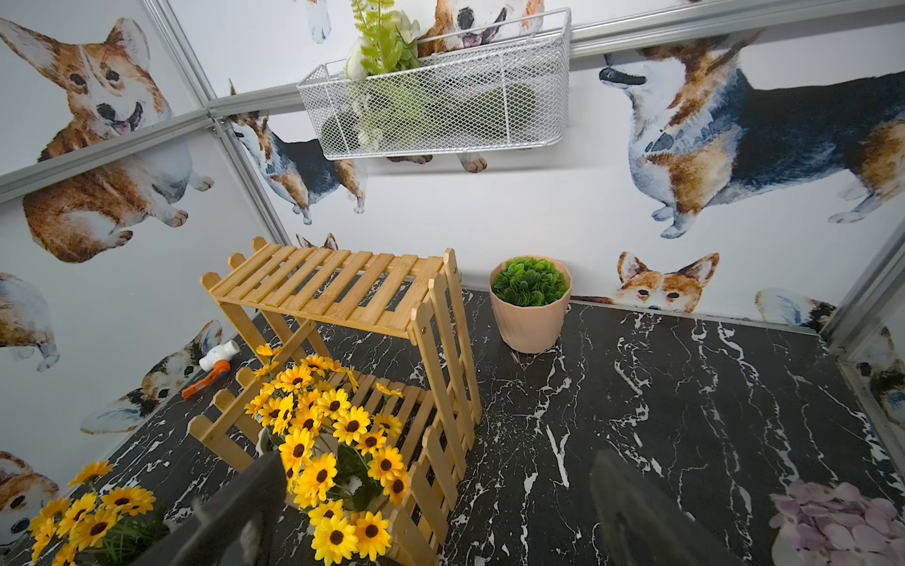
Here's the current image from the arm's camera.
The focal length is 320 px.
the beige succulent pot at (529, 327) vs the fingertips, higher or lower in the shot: higher
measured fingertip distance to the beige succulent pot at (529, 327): 44.7 cm
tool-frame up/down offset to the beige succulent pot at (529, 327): 19.8 cm down
